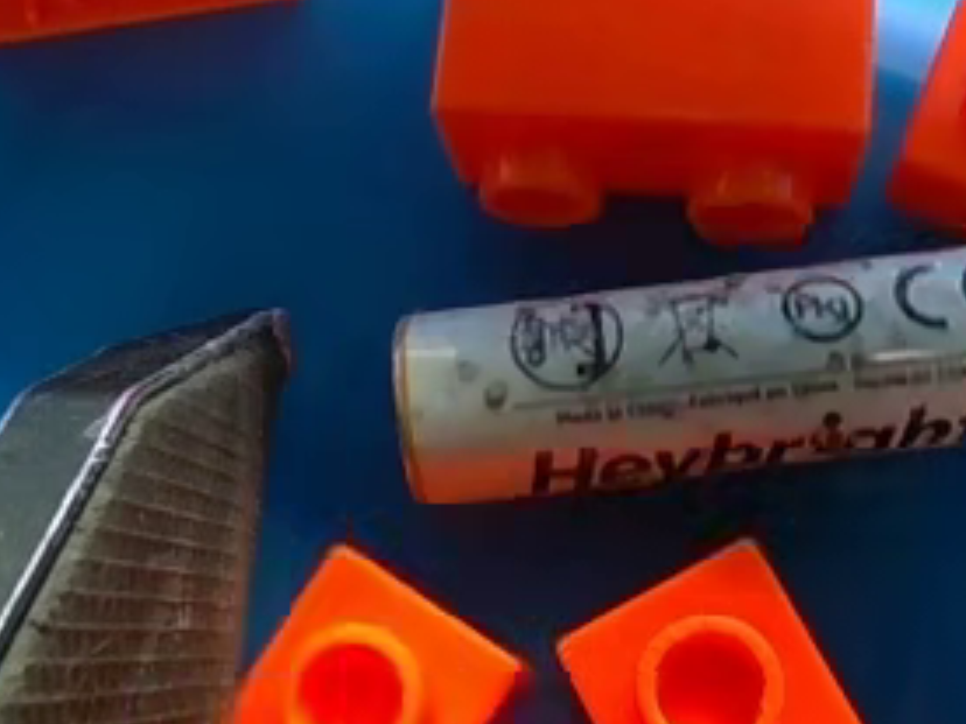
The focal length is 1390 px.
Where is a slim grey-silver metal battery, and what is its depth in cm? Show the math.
Position in the image: (747, 365)
Endpoints: (737, 277), (760, 464)
Size in the image = √((760 − 737)² + (464 − 277)²) = 188 px
Real size ≈ 1.4 cm
Depth = focal length × real size ÷ size in the image = 1390 × 1.4 ÷ 188 = 10.4 cm
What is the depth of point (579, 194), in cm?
11.0
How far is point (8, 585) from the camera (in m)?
0.062
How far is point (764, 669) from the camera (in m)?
0.094
